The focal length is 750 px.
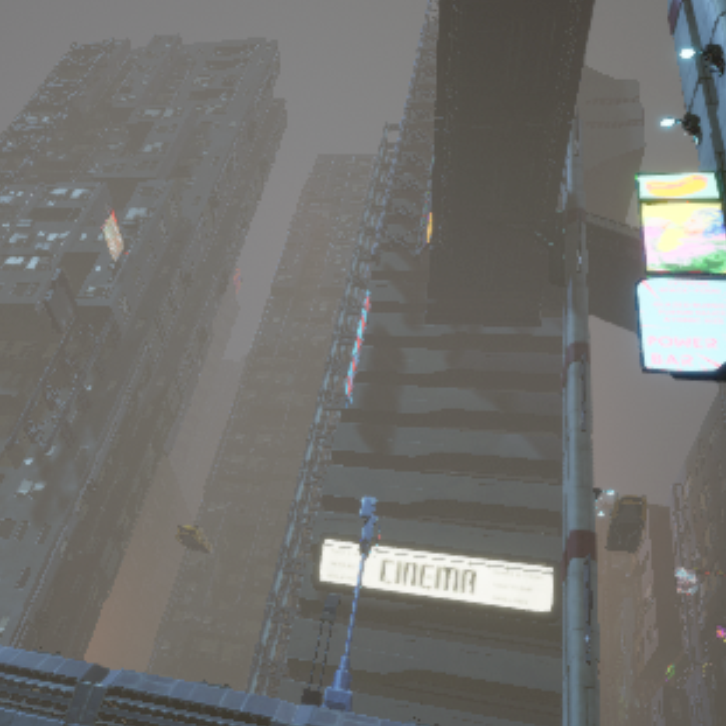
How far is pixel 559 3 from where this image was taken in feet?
111

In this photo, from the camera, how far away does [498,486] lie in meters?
38.4

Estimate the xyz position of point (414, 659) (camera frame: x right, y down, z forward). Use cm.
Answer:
(217, 1289, 3197)

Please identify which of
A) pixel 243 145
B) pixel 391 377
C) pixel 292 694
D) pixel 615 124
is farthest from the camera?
pixel 243 145

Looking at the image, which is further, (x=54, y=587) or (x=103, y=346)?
(x=103, y=346)

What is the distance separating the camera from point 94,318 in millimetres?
50551

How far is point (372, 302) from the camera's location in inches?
1922

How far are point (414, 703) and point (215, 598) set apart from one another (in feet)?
133

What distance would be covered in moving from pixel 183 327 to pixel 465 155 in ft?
101

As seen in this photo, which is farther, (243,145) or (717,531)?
(243,145)

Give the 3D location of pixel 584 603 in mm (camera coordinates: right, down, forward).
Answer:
(6705, 7560, 24104)

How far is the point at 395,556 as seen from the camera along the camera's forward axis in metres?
34.8

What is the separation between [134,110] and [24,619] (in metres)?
52.1

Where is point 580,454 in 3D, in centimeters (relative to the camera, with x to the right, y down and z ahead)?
(751, 344, 2857)

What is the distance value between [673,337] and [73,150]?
70.8m

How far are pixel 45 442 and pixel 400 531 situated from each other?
71.1 feet

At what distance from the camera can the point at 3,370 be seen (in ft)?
164

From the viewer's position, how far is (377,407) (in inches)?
1673

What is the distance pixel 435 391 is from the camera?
43.1 m

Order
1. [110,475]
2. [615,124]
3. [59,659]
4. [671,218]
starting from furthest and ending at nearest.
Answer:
[615,124], [110,475], [59,659], [671,218]

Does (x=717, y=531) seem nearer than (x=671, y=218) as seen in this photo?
No

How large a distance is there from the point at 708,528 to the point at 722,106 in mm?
44354

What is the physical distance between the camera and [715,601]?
50.0 metres
